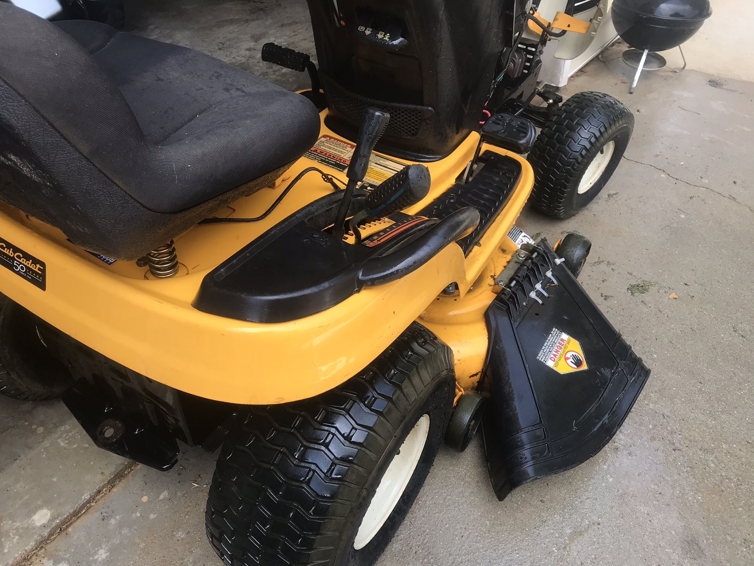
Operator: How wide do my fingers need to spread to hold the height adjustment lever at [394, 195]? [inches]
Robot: 1.8 in, roughly.
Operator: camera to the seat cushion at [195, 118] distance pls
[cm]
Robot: 99.2 cm.
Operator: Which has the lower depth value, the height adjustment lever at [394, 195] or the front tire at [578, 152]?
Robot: The height adjustment lever is closer to the camera.
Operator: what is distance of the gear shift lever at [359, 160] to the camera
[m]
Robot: The gear shift lever at [359, 160] sits about 0.985 m away.
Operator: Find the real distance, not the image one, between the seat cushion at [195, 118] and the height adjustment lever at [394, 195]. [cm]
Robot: About 30.7 cm, straight-line.
